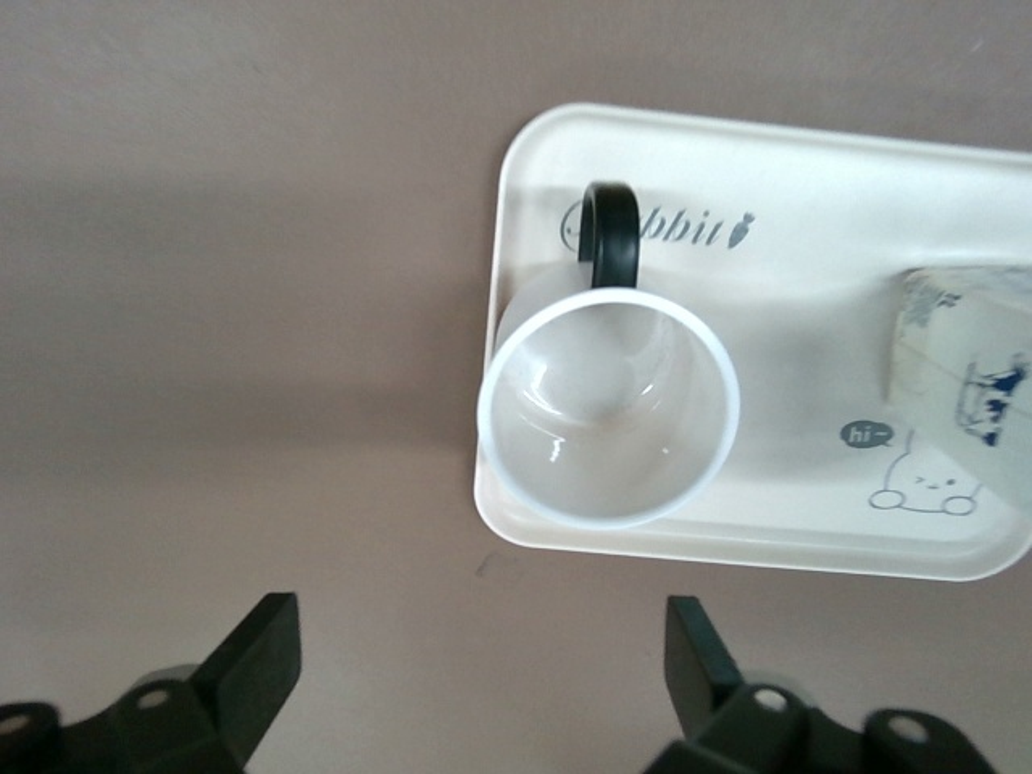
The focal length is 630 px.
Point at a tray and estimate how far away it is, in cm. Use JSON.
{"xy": [782, 233], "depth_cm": 28.5}
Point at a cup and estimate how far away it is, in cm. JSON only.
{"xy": [607, 403], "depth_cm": 31.6}
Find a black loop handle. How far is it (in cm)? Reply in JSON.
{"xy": [610, 237], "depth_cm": 21.6}
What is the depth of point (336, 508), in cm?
34.5
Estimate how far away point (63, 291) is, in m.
0.299
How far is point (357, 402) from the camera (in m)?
0.321
